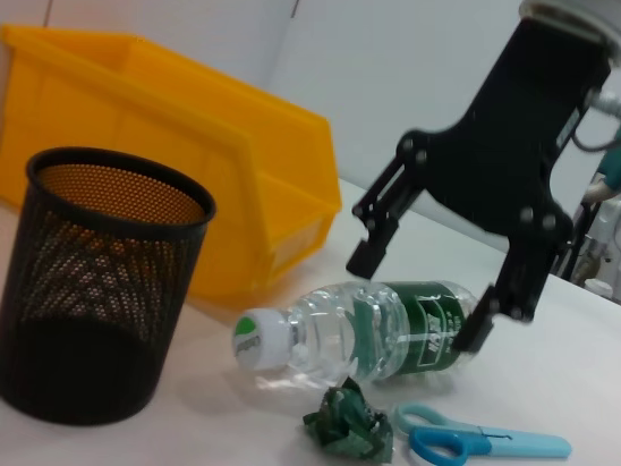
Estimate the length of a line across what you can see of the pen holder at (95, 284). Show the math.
True size ≈ 13.0 cm
Opposite edges: (75, 426), (128, 154)
Apparent size = √((128 − 75)² + (426 − 154)²) = 277 px
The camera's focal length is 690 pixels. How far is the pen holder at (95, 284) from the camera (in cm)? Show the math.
Depth = focal length × true size / apparent size = 690 × 13.0 / 277 = 32.4 cm
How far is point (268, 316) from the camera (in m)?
0.368
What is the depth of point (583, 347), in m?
0.616
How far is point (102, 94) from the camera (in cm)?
43.3
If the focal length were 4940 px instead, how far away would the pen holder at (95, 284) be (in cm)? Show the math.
Depth = focal length × true size / apparent size = 4940 × 13.0 / 277 = 231.8 cm
